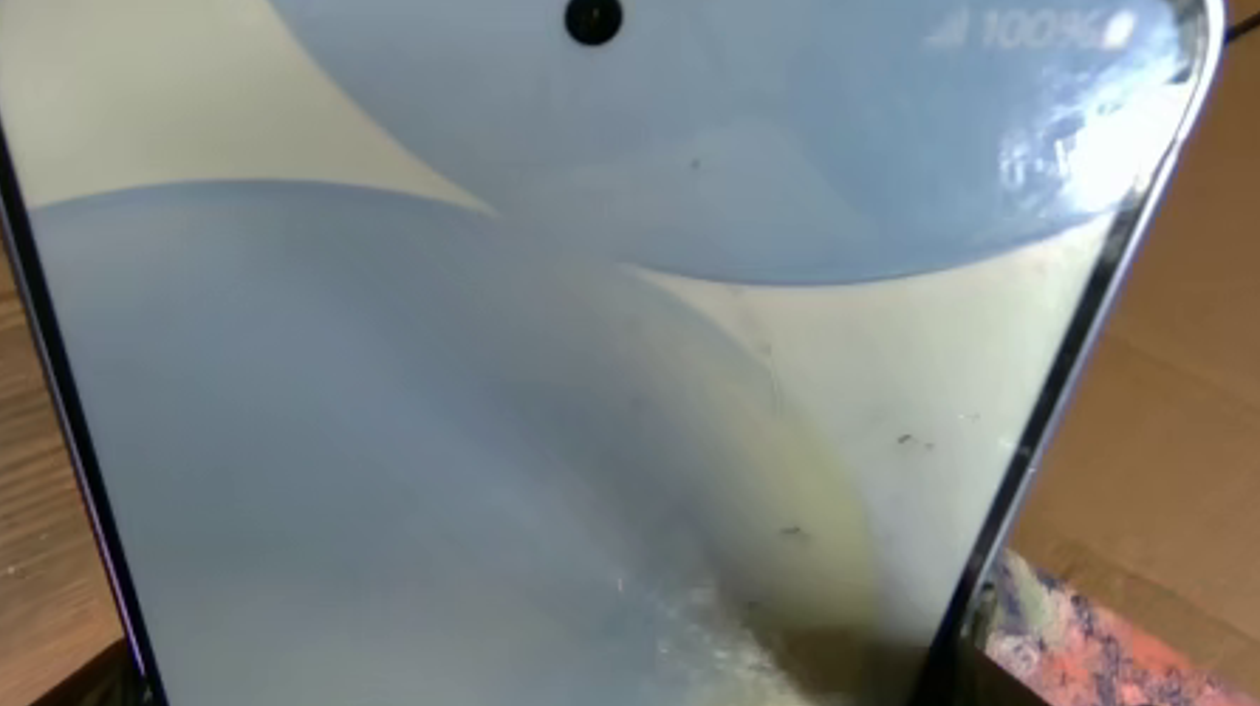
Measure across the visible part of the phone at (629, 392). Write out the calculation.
Actual size ~ 7.6 cm
Edges: (51, 386), (1062, 397)
Size in the image = sqrt((1062 - 51)**2 + (397 - 386)**2) = 1011 px
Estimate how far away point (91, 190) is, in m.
0.060
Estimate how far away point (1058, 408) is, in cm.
7.0
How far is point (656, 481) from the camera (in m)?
0.074
